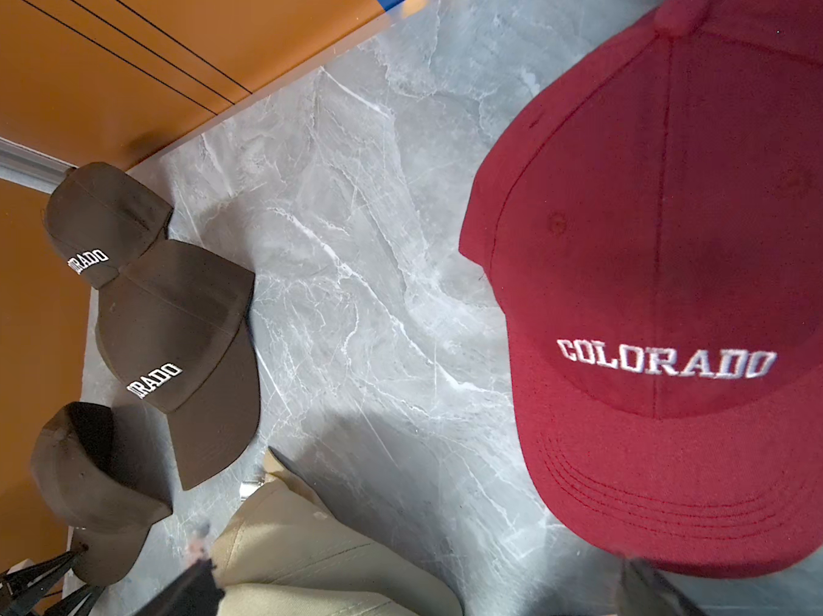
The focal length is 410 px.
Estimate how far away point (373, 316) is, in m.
0.342
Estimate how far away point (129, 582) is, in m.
0.518
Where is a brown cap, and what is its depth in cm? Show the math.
Pixel: (111, 515)
Endpoints: (50, 420), (134, 561)
Apparent size = sqrt((134 - 50)^2 + (561 - 420)^2) = 164 px
Physical size: about 19.2 cm
Distance = focal length * physical size / apparent size = 410 * 19.2 / 164 = 48.0 cm
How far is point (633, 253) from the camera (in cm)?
14.2
